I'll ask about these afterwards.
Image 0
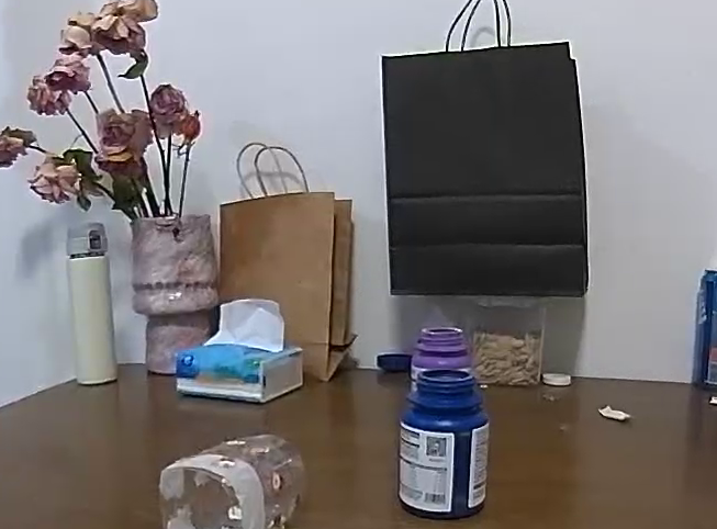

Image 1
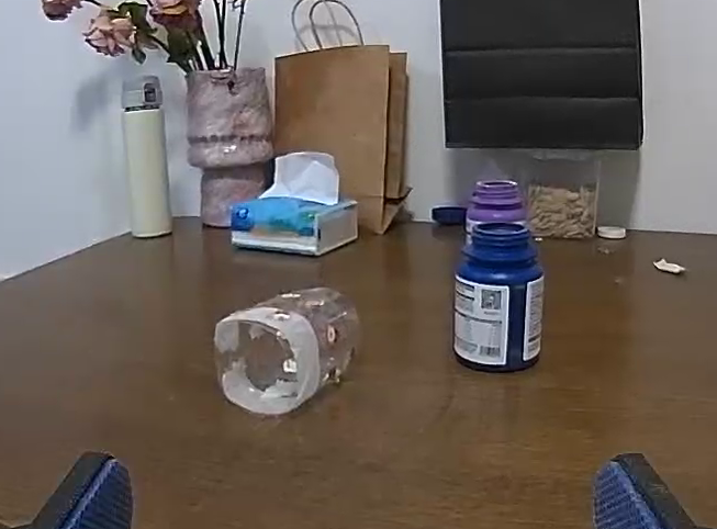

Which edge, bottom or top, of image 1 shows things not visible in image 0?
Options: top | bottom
bottom
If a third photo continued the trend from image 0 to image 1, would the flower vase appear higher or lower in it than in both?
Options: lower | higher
higher
